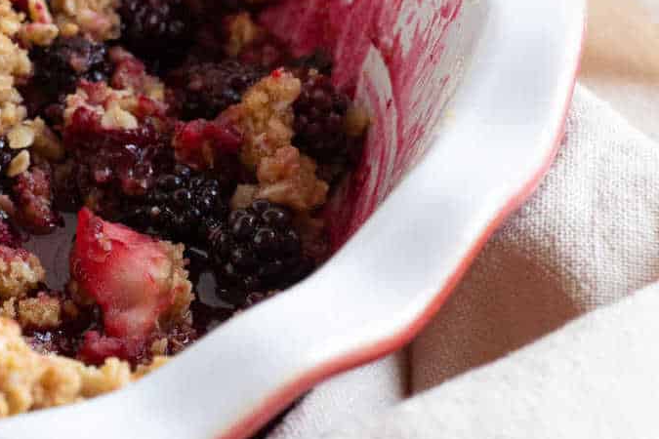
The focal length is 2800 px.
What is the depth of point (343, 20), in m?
0.533
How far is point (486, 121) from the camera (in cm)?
45.8
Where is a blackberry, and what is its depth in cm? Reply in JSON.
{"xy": [256, 253], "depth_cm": 49.4}
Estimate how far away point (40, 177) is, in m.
0.515
